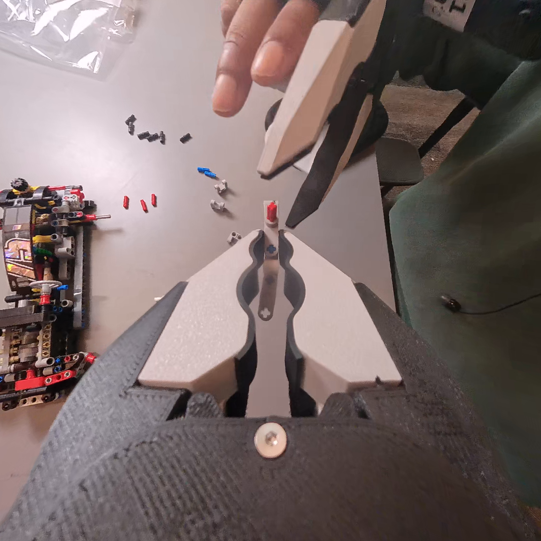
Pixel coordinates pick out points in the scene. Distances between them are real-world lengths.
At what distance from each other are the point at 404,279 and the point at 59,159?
46.3cm

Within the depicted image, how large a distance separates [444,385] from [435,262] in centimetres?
27.6

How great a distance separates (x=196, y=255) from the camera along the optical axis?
330mm

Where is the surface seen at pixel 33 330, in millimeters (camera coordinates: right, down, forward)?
(-216, 53, 249)

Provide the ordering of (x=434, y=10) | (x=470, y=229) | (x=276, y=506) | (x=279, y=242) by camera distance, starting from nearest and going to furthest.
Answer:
1. (x=276, y=506)
2. (x=279, y=242)
3. (x=434, y=10)
4. (x=470, y=229)

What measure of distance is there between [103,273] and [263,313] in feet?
0.87

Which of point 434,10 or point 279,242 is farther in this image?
point 434,10

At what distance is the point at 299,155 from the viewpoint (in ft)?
0.36

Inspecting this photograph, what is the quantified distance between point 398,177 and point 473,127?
18.5cm

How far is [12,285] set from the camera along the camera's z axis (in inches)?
10.18

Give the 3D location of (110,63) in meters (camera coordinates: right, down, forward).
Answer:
(-0.236, -0.307, 0.378)

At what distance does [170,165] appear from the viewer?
0.35 metres

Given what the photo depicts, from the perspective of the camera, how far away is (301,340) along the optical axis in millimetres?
75

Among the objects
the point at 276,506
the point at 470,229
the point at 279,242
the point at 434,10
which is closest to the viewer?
the point at 276,506

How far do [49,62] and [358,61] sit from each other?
479mm

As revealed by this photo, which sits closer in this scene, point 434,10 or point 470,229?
point 434,10

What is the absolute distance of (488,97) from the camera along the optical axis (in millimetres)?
296

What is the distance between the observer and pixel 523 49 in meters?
0.14

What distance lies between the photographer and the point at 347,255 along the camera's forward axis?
35.3cm

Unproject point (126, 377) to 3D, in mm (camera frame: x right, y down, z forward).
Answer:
(-35, 26, 66)

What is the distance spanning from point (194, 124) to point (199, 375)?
396mm

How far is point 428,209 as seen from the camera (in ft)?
1.03
